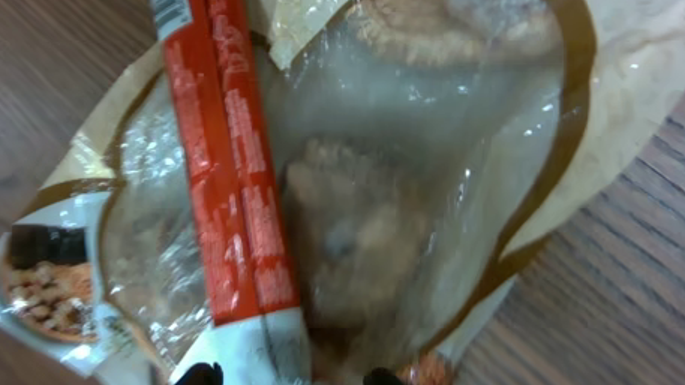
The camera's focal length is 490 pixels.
The actual distance between the small printed snack packet at (47, 282) and the point at (354, 152) is close to 0.10 metres.
The direct distance between the red stick packet at (227, 170) and the point at (288, 84) works out to 0.03 metres.
From the lens, the small printed snack packet at (47, 282) is about 0.14 metres away.
The red stick packet at (227, 170) has a depth from the camera of 0.12 metres.
A string stretched from the point at (471, 62) to the point at (535, 208) would measure 0.04 metres.
From where the picture was taken, the point at (535, 208) is about 0.12 metres away.
Along the camera's viewing axis, the point at (354, 152) is 0.13 metres out.
